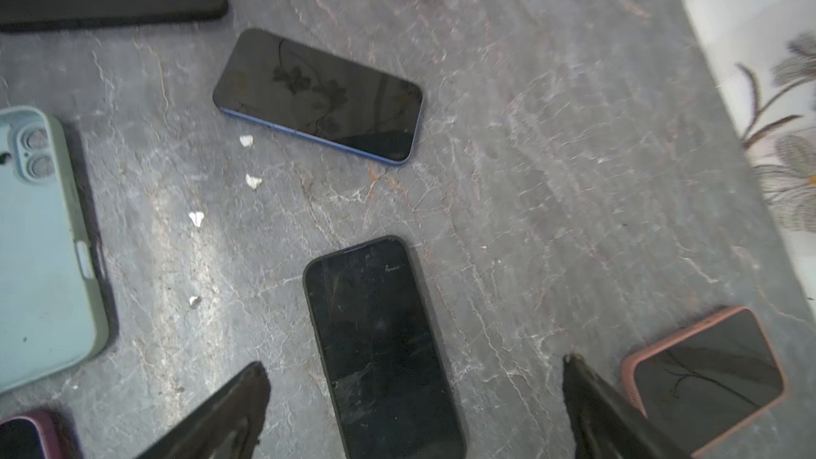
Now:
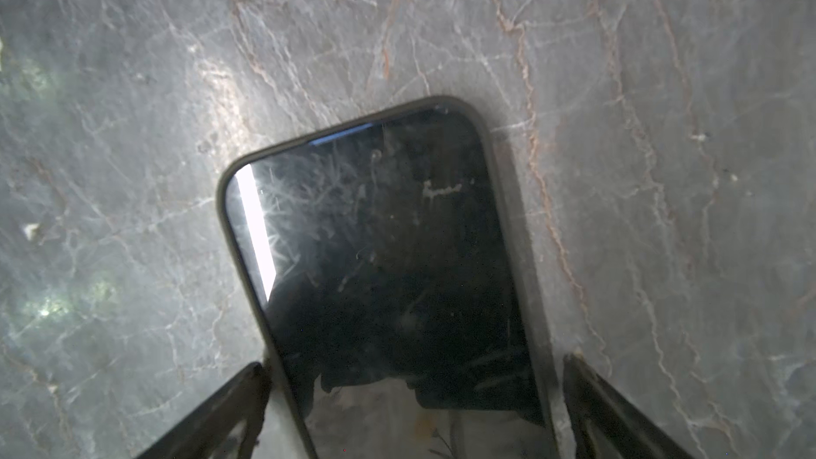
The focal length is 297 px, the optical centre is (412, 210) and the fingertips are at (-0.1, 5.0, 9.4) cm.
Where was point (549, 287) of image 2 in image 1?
[438, 311]
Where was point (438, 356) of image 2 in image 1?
[394, 340]
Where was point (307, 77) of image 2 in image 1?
[337, 228]
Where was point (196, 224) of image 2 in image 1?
[281, 291]
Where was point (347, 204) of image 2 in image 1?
[356, 275]
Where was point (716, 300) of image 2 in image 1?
[504, 311]
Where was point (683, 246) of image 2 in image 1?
[487, 289]
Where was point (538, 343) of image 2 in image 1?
[437, 338]
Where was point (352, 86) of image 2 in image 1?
[355, 231]
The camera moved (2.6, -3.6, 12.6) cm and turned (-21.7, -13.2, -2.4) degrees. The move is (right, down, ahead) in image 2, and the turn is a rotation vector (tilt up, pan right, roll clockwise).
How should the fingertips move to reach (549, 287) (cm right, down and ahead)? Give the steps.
Same point in image 1: (438, 311)
Lens distortion: small, but non-square pixels can throw off triangulation
Depth ≈ 9.3 cm
Right of the camera = (x - centre x) * depth / focal length = (549 - 412) * 9.3 / 297 = 4.3 cm
Down from the camera = (y - centre y) * depth / focal length = (287 - 210) * 9.3 / 297 = 2.4 cm
From the fingertips = (right, down, depth) - fingertips = (4.3, 2.4, 9.3) - (-0.1, 5.0, 9.4) = (4.4, -2.6, -0.1) cm
Would the fingertips close on that exact spot? no
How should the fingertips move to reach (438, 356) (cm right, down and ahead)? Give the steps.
Same point in image 1: (394, 340)
Lens distortion: small
With the camera's turn undone = (394, 340) rotated by (21.7, 13.2, 2.4) degrees = (460, 221)
Disparity in y = 221 - 356 = -135 px
Pixels from centre = 221 - 210 = 11 px
Depth = (focal length * move down - pixels from centre * move ahead) / disparity = (297 * (-3.6) - 11 * 12.6) / (-135) = (-1069.2 - 138.6) / (-135) = -1207.8 / (-135) = 8.9 cm
Right of the camera ≈ 0.8 cm
Down from the camera ≈ 4.1 cm
From the fingertips = (right, down, depth) - fingertips = (0.8, 4.1, 8.9) - (-0.1, 5.0, 9.4) = (0.9, -0.9, -0.5) cm
Would the fingertips close on that exact spot? maybe
